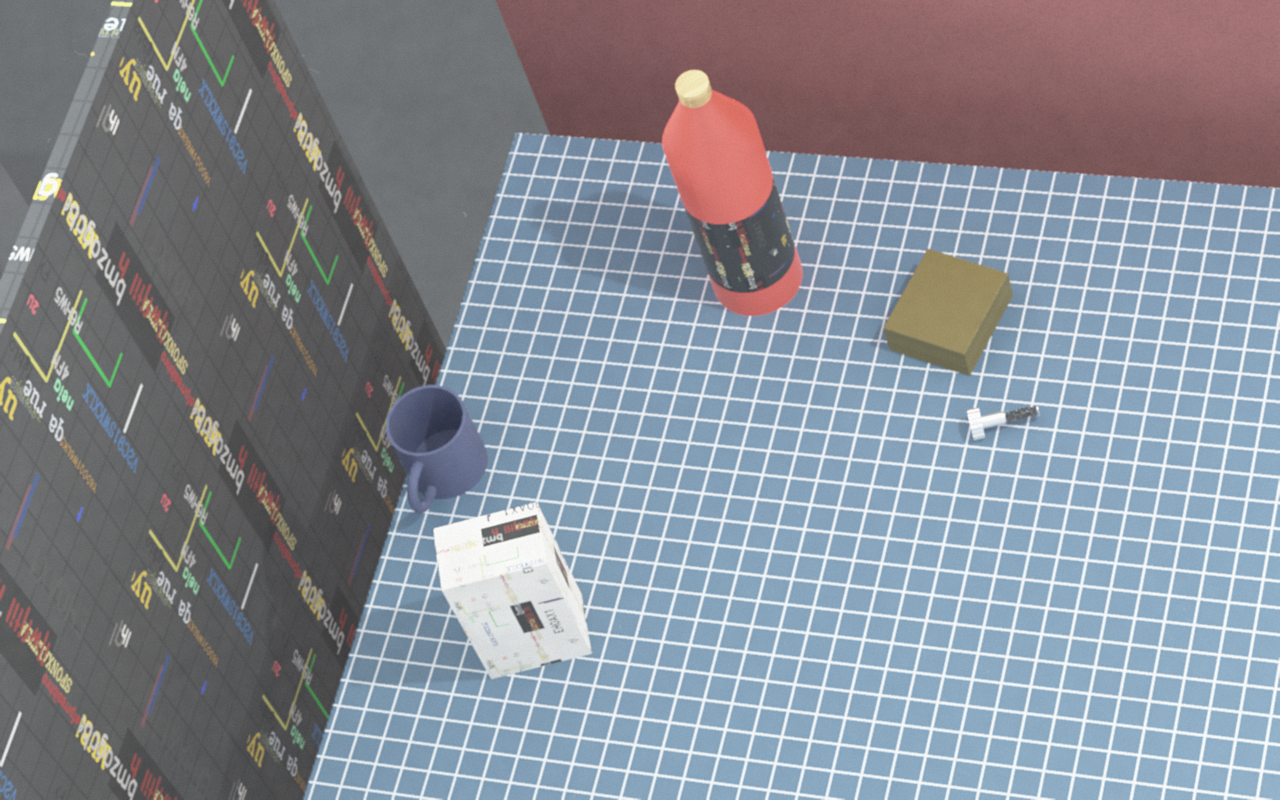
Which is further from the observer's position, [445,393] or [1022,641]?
[445,393]

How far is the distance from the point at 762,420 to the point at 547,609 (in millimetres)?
310

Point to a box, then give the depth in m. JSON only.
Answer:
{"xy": [948, 311], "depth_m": 3.094}

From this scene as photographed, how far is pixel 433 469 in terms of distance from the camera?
3109 millimetres

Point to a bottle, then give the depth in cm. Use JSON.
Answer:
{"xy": [731, 199], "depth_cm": 303.1}

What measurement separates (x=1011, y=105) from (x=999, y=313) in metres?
0.25

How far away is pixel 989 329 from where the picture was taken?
310.5 cm

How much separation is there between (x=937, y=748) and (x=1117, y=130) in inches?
27.46

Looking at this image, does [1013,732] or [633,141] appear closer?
[1013,732]

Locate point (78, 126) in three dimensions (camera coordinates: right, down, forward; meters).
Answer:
(-0.498, -0.243, 2.944)

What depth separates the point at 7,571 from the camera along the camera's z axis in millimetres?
2888

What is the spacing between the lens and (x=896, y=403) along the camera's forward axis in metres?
3.10

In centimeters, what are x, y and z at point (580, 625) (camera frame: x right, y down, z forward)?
(-5.4, 20.4, 300.2)

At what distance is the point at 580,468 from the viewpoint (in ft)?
10.30

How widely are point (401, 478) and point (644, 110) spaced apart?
0.57 metres

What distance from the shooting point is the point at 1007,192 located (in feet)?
10.50

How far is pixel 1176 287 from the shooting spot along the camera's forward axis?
3100 millimetres

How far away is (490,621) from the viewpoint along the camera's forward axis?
2.95 meters

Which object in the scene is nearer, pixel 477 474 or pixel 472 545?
pixel 472 545
